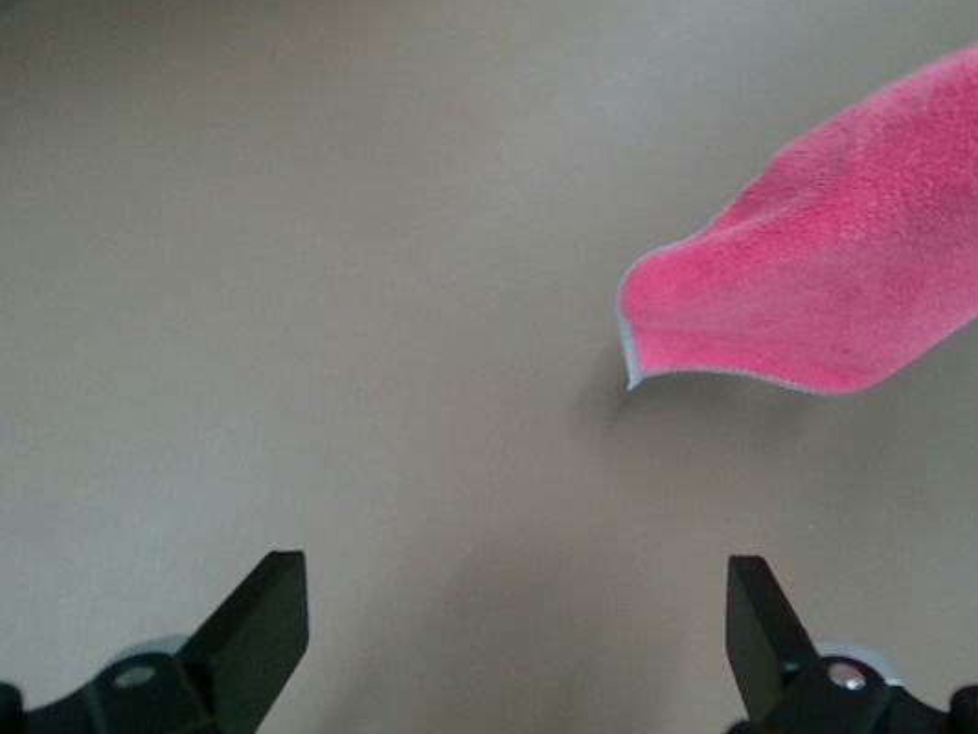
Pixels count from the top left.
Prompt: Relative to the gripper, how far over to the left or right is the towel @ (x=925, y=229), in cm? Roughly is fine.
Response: right 14 cm

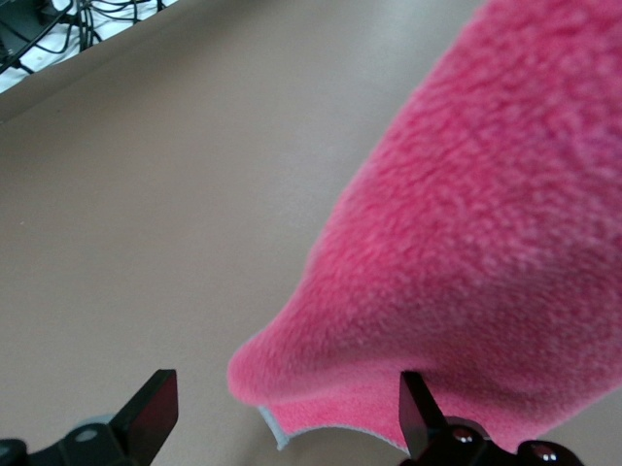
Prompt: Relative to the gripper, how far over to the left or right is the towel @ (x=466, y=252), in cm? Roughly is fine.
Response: right 5 cm

